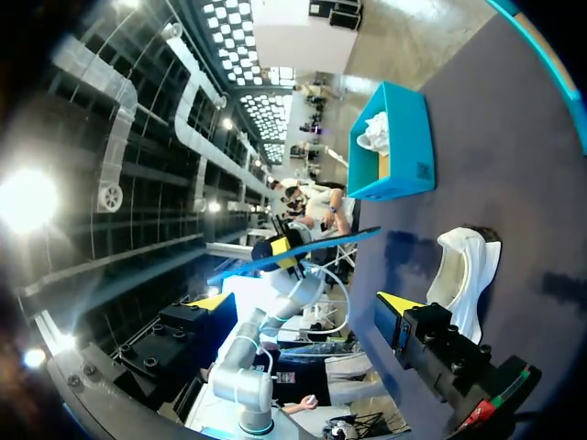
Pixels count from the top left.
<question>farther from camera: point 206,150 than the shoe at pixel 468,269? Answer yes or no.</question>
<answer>Yes.</answer>
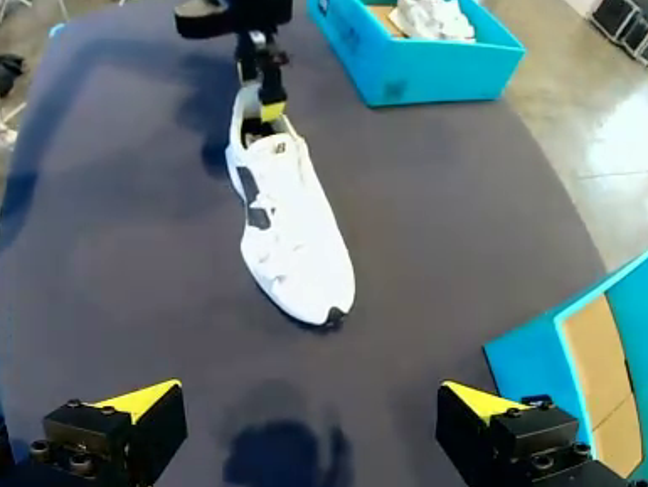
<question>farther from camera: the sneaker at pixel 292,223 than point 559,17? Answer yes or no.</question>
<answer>No.</answer>
